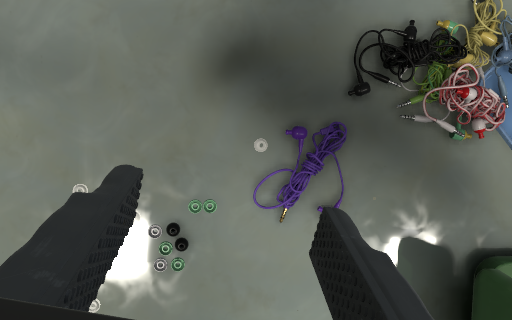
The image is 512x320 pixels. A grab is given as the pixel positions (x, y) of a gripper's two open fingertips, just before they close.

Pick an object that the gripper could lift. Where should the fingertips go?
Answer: [[280, 146], [314, 125]]

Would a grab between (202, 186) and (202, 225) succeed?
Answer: Yes

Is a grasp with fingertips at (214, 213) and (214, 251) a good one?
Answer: No

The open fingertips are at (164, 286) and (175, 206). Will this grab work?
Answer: Yes

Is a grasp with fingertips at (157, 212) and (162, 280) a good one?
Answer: Yes

